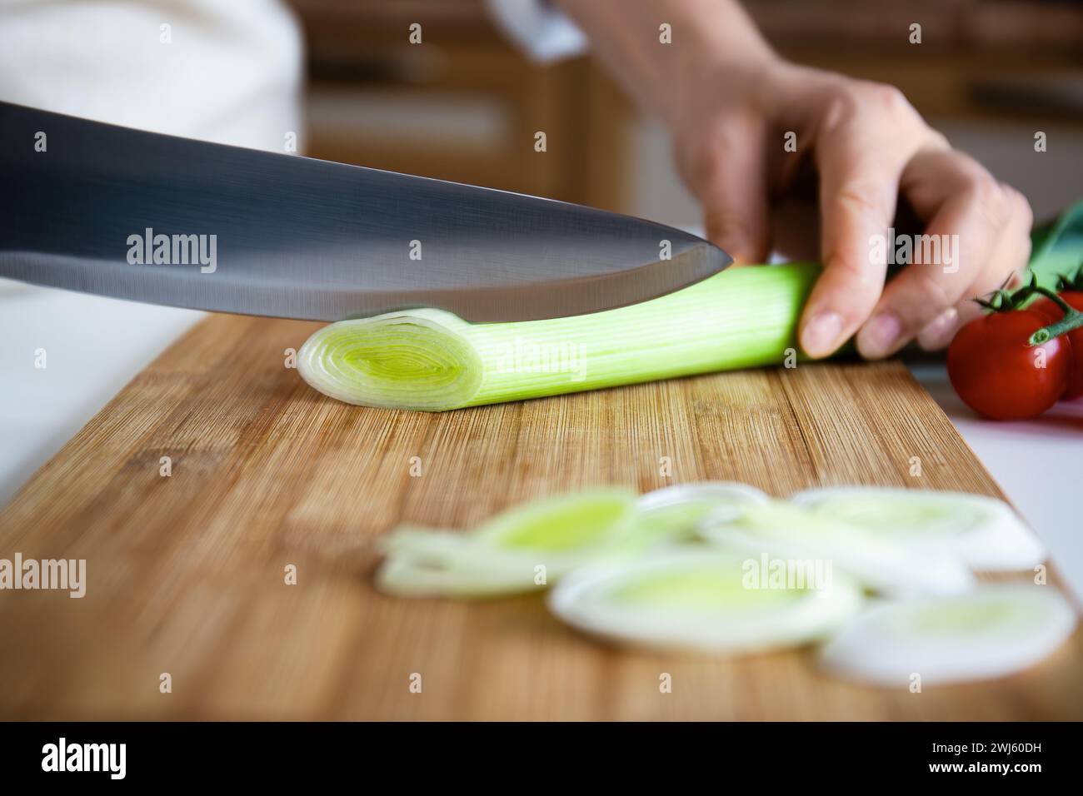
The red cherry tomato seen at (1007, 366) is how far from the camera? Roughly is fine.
48 centimetres
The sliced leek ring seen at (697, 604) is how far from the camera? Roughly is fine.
36 centimetres
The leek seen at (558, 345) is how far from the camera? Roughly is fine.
49 centimetres
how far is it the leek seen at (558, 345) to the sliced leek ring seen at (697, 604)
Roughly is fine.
14 centimetres
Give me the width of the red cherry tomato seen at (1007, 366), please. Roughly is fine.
4 centimetres
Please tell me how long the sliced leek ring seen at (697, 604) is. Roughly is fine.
7 centimetres
